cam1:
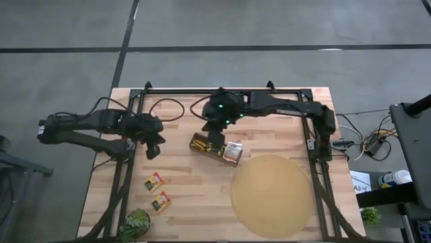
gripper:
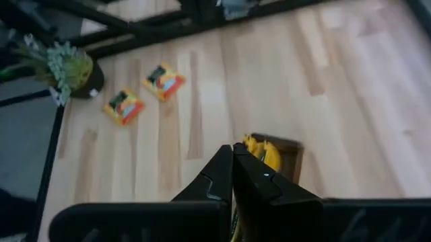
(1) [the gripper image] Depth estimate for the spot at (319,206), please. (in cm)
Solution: 3.7 cm.
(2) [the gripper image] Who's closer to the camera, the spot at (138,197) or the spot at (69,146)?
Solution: The spot at (138,197).
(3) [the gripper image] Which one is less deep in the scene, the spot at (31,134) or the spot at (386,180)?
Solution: The spot at (386,180).
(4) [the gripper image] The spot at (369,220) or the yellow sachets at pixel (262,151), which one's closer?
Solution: The spot at (369,220).
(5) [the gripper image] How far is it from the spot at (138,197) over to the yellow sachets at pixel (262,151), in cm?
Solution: 23.1 cm.
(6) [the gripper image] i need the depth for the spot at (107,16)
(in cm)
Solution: 43.6 cm.
